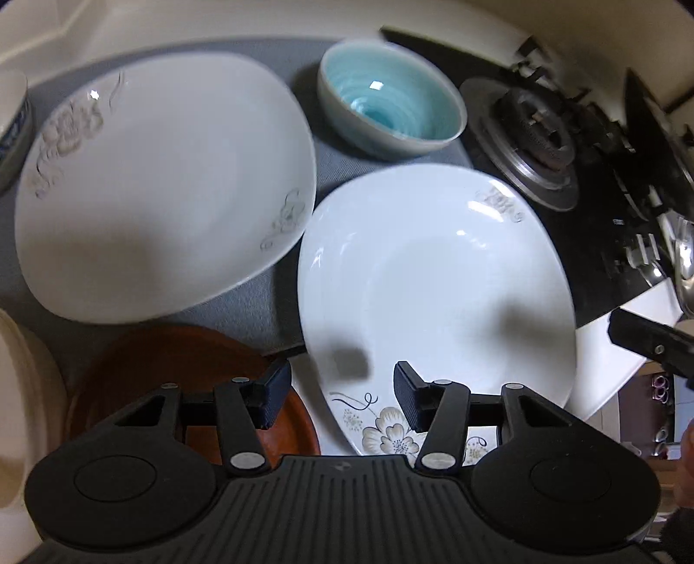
The surface at column 440, row 31 and the surface at column 313, row 442: which one is nearer to the camera? The surface at column 313, row 442
The surface at column 171, row 205 and the surface at column 531, row 228: which one is nearer to the camera? The surface at column 171, row 205
The surface at column 216, row 257 and the surface at column 183, row 46: which one is nearer to the camera? The surface at column 216, row 257
The surface at column 420, row 136 — depth? Approximately 0.25 m
dist the surface at column 216, row 257 to the surface at column 313, row 442? Approximately 0.11 m
Now find how far the surface at column 440, row 31 is from the surface at column 531, row 228. Approximately 0.36 m
